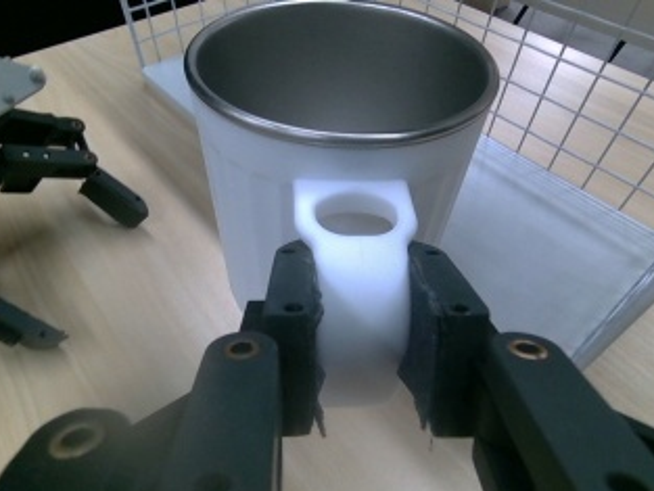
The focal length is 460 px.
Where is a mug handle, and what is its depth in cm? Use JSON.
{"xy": [356, 274], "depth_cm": 8.9}
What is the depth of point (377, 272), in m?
0.090
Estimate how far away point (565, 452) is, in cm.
5.0
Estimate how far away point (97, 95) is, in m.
0.409
